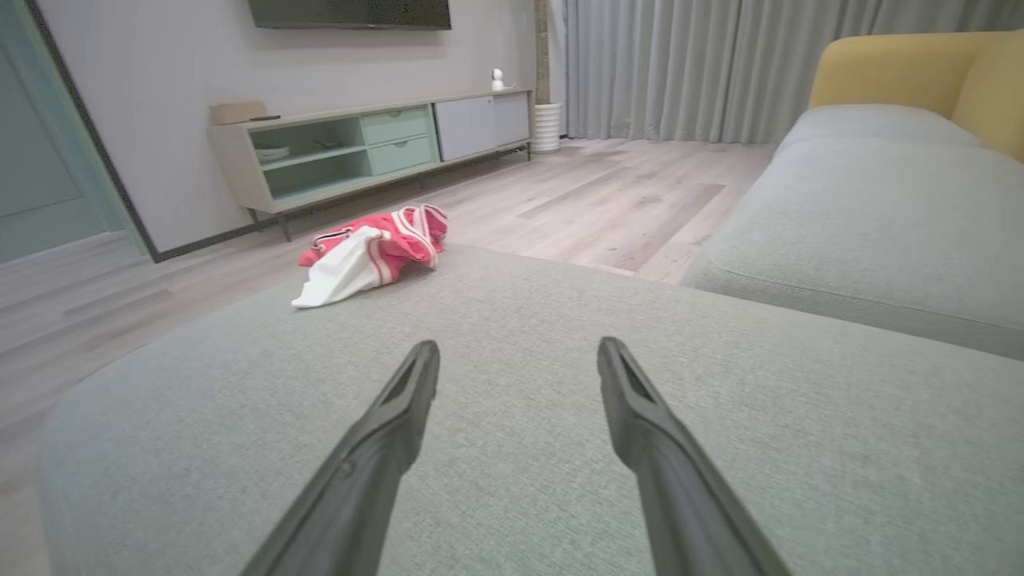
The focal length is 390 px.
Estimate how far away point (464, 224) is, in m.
1.815
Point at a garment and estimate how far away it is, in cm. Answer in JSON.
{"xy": [371, 253], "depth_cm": 43.3}
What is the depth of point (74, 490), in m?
0.258
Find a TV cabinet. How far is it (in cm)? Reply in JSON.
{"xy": [361, 148], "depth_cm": 197.0}
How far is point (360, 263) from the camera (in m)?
0.428
